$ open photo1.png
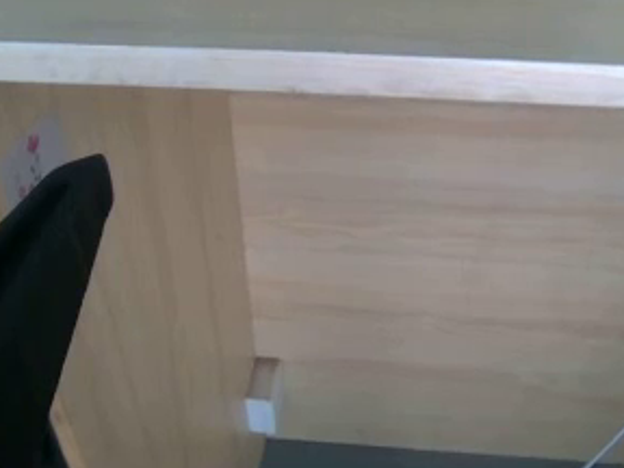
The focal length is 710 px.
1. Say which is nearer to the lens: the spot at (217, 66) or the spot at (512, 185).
The spot at (217, 66).
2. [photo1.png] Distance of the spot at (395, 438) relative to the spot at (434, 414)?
Around 3.7 inches.
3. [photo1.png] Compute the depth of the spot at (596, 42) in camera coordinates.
Its depth is about 11.5 inches.
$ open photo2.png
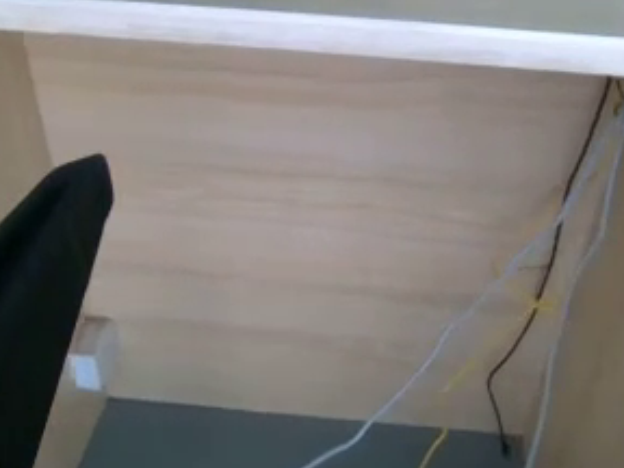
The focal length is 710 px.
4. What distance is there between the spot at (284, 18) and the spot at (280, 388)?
Close to 37.4 inches.
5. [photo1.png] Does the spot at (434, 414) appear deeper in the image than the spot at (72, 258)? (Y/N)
Y
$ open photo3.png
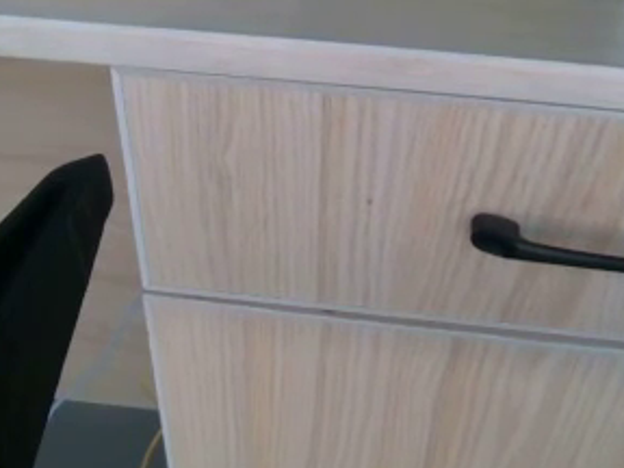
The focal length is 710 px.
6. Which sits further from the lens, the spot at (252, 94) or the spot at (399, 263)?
The spot at (399, 263) is farther.
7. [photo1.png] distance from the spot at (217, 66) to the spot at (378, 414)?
Estimated: 36.5 inches.
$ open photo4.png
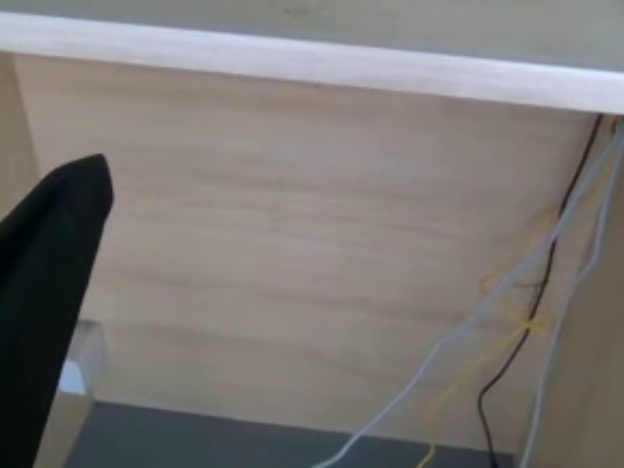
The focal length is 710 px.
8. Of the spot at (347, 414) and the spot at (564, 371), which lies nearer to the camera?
That would be the spot at (564, 371).
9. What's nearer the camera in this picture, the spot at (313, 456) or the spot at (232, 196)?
The spot at (232, 196).
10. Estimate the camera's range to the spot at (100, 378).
That's 45.7 inches.
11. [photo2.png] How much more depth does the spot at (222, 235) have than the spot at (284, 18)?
My estimate is 26.6 inches.
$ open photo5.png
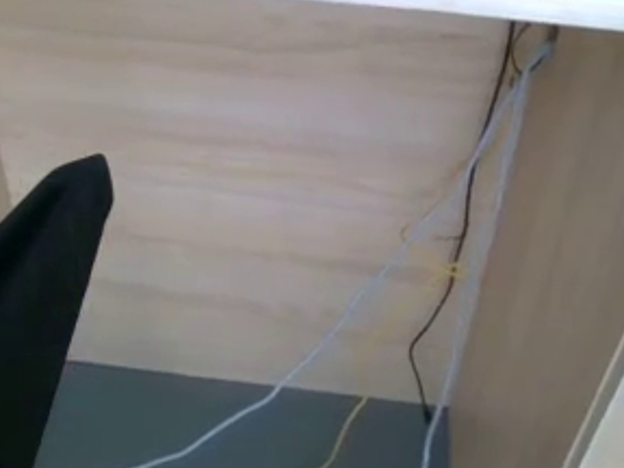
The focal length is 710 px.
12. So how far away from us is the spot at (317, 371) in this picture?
The depth is 48.3 inches.
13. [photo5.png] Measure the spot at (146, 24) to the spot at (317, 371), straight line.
About 25.6 inches apart.
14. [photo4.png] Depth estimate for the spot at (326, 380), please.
Maybe 44.1 inches.
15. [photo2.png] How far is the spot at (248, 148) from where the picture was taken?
The camera is 35.2 inches from the spot at (248, 148).
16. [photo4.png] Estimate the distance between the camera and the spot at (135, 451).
The depth is 45.3 inches.
